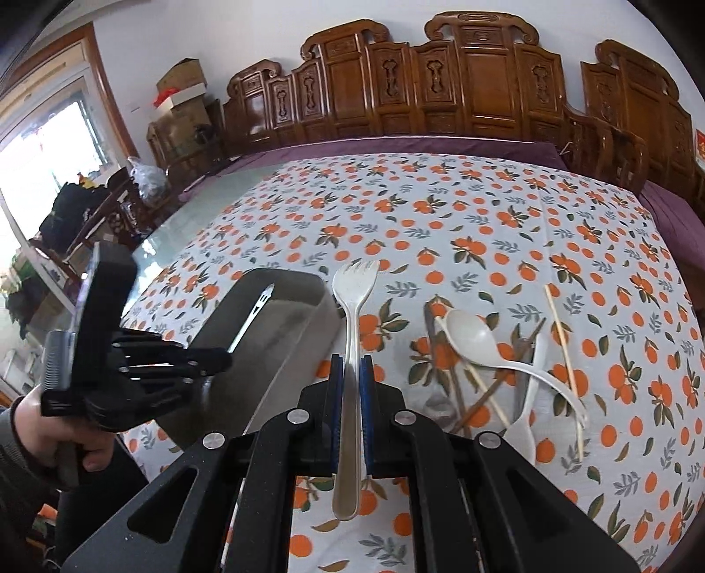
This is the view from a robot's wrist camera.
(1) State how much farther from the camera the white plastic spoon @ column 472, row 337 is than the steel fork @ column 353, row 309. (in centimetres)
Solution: It's 8.8 cm farther away.
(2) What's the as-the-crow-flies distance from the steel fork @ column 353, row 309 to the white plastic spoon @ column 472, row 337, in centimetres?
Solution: approx 14.6 cm
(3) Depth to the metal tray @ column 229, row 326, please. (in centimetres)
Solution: Maybe 29.3 cm.
